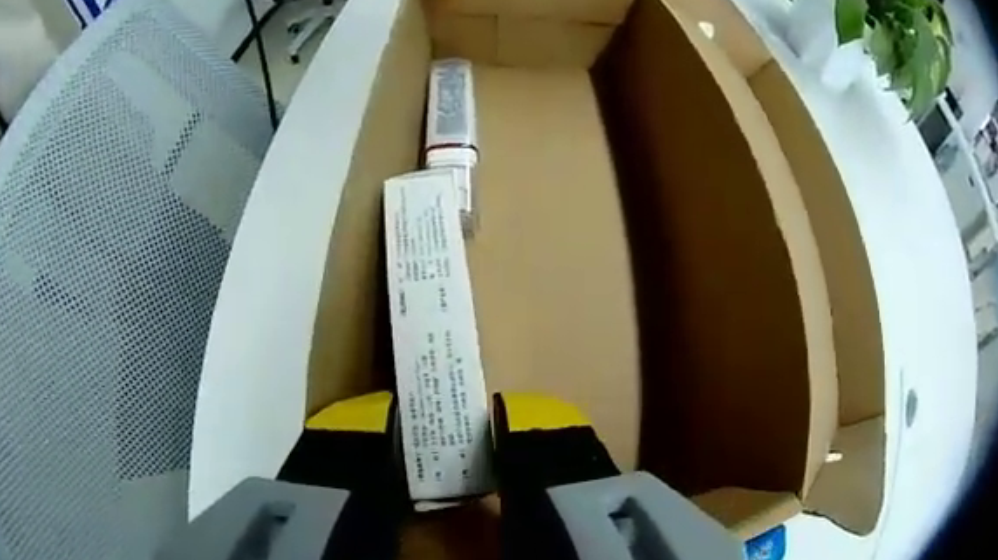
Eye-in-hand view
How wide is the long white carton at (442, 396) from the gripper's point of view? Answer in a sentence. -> A grasp on the long white carton at (442, 396) requires a jaw opening of about 26 mm.
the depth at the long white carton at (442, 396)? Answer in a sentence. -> In this image, the depth of the long white carton at (442, 396) is roughly 102 mm.
